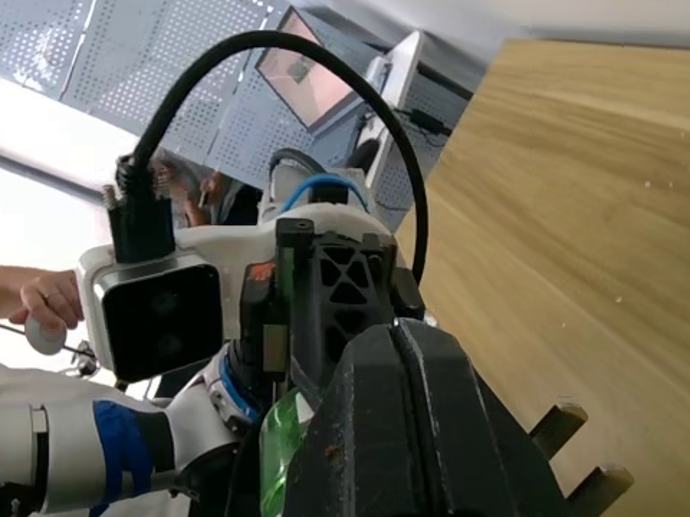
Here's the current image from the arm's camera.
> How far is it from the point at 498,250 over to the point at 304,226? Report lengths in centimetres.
40.0 centimetres
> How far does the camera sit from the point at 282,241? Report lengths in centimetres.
18.8 centimetres
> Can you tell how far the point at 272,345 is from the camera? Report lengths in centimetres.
19.9 centimetres
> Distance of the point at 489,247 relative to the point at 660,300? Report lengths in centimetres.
21.9 centimetres
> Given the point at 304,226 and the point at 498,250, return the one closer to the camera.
the point at 304,226
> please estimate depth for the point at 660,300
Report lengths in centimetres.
36.6 centimetres
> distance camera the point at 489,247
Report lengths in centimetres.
57.3 centimetres
